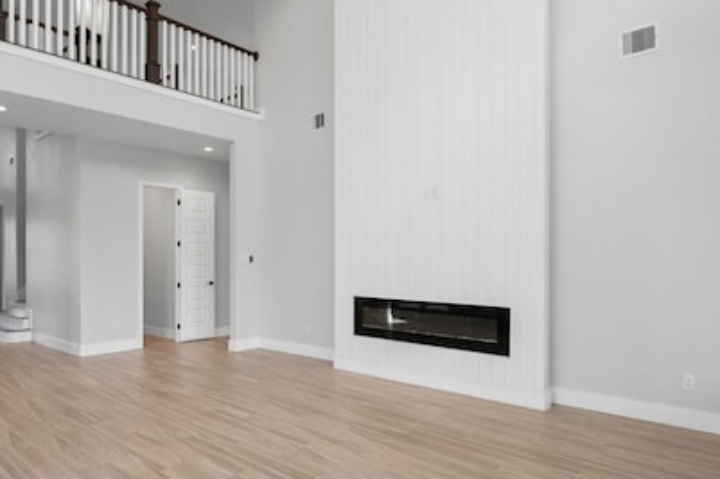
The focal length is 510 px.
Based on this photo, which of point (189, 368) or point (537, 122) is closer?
point (537, 122)

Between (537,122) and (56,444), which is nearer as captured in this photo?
(56,444)

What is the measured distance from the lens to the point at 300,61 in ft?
21.3

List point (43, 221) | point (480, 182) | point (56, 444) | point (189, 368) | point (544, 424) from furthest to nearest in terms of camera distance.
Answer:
point (43, 221) > point (189, 368) > point (480, 182) > point (544, 424) > point (56, 444)

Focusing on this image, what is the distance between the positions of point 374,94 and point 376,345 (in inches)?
102

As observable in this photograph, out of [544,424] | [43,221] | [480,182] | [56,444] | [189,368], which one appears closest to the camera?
[56,444]

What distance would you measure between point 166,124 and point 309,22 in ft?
7.38

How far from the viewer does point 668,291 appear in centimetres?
388

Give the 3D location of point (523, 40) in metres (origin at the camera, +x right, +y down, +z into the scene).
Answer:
(1.33, -1.64, 4.41)

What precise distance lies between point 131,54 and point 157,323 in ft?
13.3

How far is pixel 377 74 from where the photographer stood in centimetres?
530

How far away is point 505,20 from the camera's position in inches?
177

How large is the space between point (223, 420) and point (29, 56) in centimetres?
365

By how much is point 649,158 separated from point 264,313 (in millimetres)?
4639

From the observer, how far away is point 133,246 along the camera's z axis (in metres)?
6.66

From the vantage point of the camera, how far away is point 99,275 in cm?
629

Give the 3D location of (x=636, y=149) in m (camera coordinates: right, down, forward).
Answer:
(2.06, -0.67, 4.04)

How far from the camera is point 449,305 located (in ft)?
15.4

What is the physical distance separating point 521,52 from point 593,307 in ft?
7.10

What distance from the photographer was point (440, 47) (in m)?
4.88

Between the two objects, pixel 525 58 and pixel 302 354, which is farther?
pixel 302 354

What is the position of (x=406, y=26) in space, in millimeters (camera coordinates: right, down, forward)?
(433, -2079, 5109)

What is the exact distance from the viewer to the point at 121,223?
21.5ft
